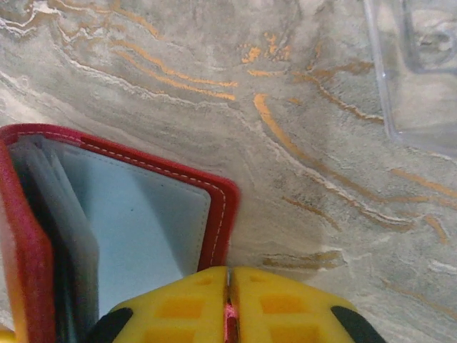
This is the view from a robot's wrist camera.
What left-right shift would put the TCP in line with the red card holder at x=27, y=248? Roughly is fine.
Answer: Just about 4 cm left.
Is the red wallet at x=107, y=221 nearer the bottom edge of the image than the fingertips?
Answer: No.
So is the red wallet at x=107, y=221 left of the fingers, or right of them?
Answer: Left, no doubt.
